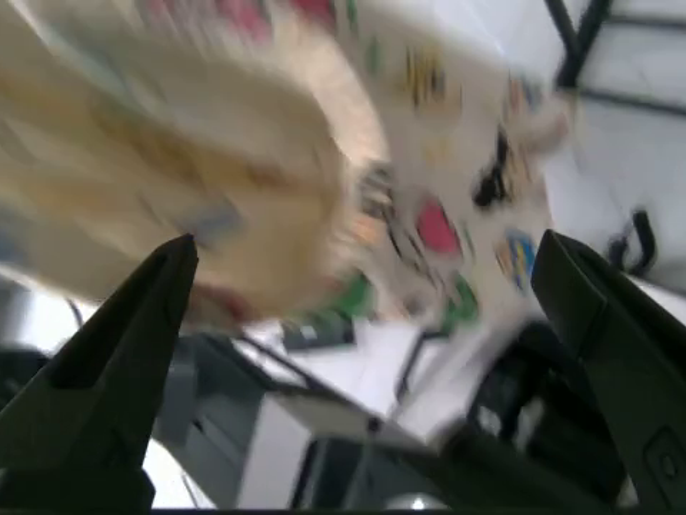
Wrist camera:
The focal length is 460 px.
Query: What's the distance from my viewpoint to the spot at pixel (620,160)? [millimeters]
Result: Looks like 896 millimeters.
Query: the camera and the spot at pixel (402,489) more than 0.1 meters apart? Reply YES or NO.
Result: YES
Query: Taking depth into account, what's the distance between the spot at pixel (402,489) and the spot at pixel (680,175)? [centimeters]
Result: I'd say 81.7 centimeters.
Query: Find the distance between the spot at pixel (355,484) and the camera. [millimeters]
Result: It's 341 millimeters away.
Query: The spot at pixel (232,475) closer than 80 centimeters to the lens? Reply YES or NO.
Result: YES
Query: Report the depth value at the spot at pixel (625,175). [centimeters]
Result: About 88.8 centimeters from the camera.
